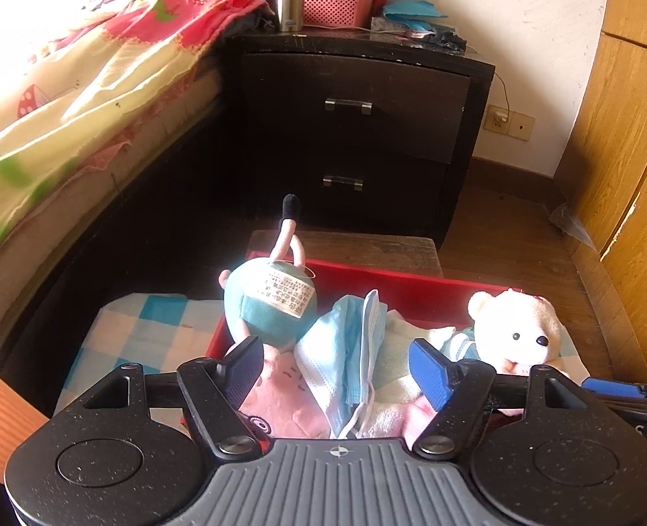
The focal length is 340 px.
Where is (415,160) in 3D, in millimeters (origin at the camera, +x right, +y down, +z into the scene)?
(195, -220, 684)

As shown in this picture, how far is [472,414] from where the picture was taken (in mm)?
68

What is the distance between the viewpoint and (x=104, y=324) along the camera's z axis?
33.7 cm

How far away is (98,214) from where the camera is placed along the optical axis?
1.274 ft

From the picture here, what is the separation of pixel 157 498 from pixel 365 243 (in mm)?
454

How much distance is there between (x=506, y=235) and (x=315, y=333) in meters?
0.88

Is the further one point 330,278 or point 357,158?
point 357,158

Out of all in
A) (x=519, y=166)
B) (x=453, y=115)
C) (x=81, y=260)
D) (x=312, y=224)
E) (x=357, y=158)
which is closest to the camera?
(x=81, y=260)

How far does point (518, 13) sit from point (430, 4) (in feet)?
0.94

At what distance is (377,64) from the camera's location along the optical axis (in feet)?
1.82

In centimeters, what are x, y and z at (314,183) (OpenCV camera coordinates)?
(-2.1, -18.5, 77.7)

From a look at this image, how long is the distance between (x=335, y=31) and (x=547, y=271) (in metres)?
0.83

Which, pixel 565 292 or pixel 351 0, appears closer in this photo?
pixel 351 0

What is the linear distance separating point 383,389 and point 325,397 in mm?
49

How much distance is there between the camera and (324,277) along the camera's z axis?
33.9 centimetres

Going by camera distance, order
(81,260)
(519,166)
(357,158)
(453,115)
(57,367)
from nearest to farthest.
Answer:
(57,367)
(81,260)
(453,115)
(357,158)
(519,166)

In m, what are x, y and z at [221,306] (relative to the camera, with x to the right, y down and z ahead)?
(-0.116, 0.048, 0.371)

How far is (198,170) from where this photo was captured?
63.3 centimetres

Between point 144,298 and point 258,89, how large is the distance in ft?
1.60

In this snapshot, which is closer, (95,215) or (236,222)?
(95,215)

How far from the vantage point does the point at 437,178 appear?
0.70 meters

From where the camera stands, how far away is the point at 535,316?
22.8 centimetres

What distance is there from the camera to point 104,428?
58 mm
